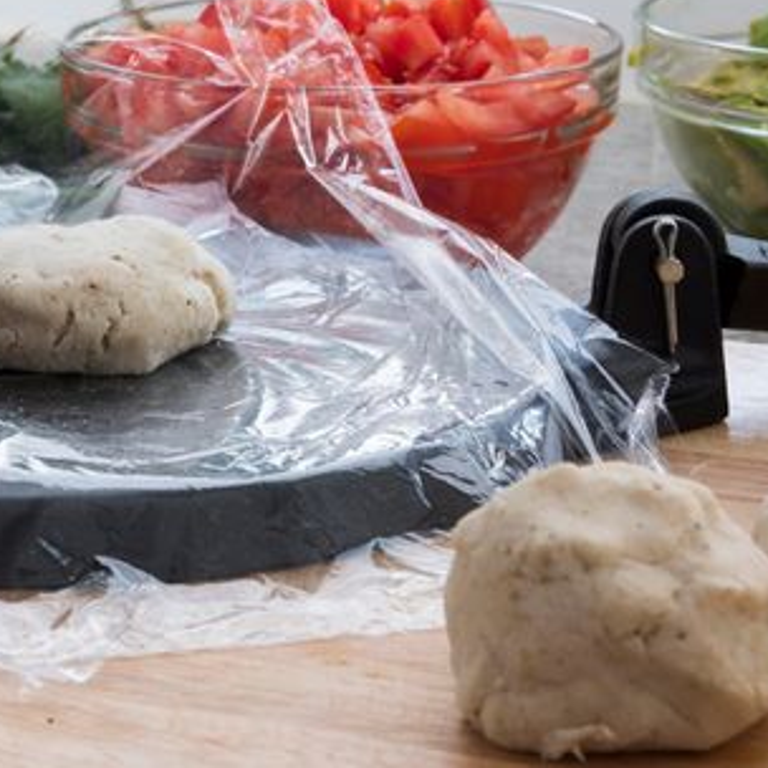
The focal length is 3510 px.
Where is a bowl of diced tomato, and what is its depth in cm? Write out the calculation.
Pixel: (400, 61)
Endpoints: (66, 82), (612, 112)
Size in pixels = √((612 - 66)² + (112 - 82)²) = 547 px
Actual size ≈ 14.3 cm
Distance = focal length × actual size / size in pixels = 3510 × 14.3 / 547 = 91.8 cm
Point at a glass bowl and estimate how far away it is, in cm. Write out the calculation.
Pixel: (435, 162)
Endpoints: (72, 112), (592, 142)
Size in pixels = √((592 - 72)² + (142 - 112)²) = 521 px
Actual size ≈ 13.6 cm
Distance = focal length × actual size / size in pixels = 3510 × 13.6 / 521 = 91.6 cm
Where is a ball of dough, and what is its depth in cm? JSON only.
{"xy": [612, 615], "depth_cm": 66.8}
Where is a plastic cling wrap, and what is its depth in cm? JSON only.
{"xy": [120, 458], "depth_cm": 76.2}
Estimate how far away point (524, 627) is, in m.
0.673
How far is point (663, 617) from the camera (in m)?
0.668
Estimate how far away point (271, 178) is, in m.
0.894
